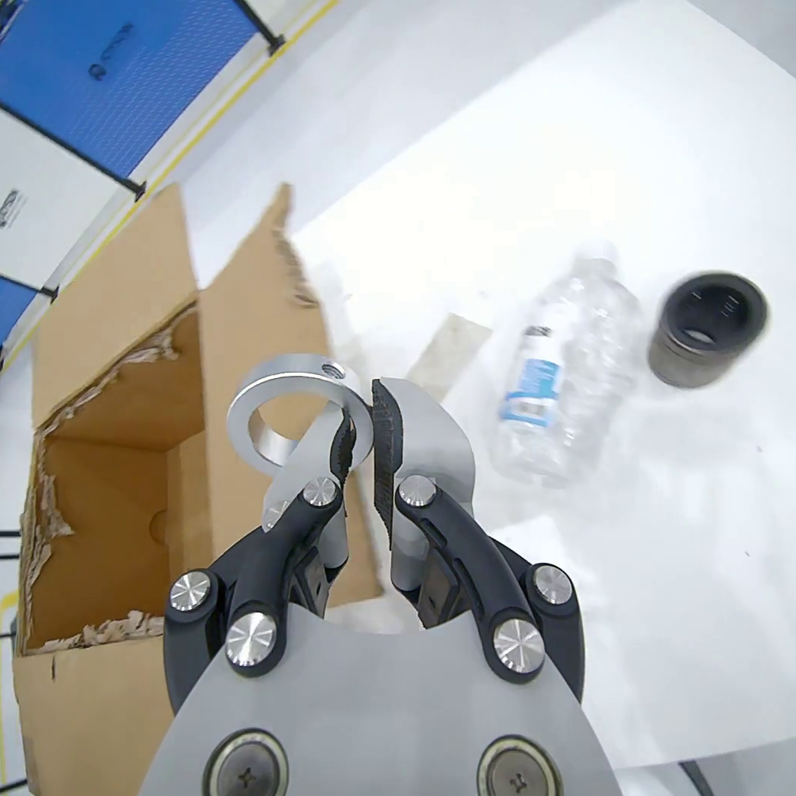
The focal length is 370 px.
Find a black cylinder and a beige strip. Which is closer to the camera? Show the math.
Black cylinder: at (708, 328), depth ≈ 21.5 cm
Beige strip: at (453, 348), depth ≈ 34.6 cm
Comparison: 21.5 < 34.6
Closer: black cylinder
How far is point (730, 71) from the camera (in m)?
0.284
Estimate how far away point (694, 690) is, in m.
0.202
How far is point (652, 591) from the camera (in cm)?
22.7
